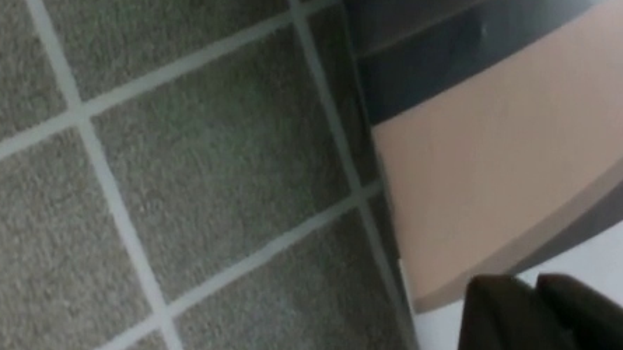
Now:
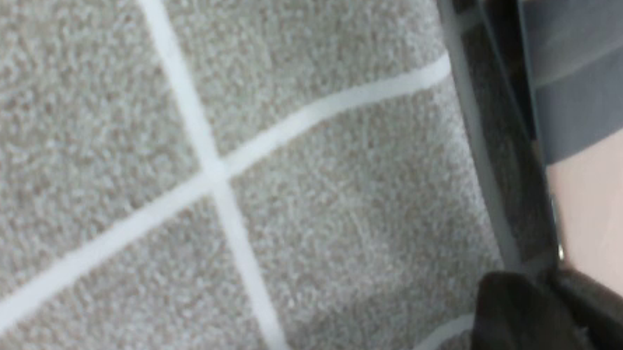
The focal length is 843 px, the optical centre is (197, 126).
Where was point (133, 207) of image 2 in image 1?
[15, 128]
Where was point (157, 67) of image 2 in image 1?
[34, 38]
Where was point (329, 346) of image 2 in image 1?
[171, 242]
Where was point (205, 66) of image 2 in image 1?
[71, 39]
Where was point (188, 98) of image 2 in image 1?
[58, 60]
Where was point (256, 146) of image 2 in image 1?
[113, 96]
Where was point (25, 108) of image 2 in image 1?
out of view
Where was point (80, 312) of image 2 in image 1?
out of view
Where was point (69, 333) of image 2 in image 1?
out of view
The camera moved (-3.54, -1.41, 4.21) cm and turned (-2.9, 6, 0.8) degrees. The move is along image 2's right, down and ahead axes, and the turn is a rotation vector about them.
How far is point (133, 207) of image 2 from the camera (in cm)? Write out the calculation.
Same point in image 1: (15, 128)
Lens distortion: small
Without the rotation = (15, 128) rotated by (2.9, -6, -0.8) degrees = (-80, 88)
Shift in x = -80 - 133 = -213 px
Pixels from centre = -80 - 197 = -277 px
Depth = (focal length * move right - pixels from centre * move ahead) / shift = (843 * (-3.54) - (-277) * 4.21) / (-213) = (-2984.22 - (-1166.17)) / (-213) = -1818.05 / (-213) = 8.5 cm
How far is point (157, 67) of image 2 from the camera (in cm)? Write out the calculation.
Same point in image 1: (34, 38)
Lens distortion: small
Without the rotation = (34, 38) rotated by (2.9, -6, -0.8) degrees = (-63, -5)
Shift in x = -63 - 157 = -220 px
Pixels from centre = -63 - 197 = -260 px
Depth = (focal length * move right - pixels from centre * move ahead) / shift = (843 * (-3.54) - (-260) * 4.21) / (-220) = (-2984.22 - (-1094.6)) / (-220) = -1889.62 / (-220) = 8.6 cm
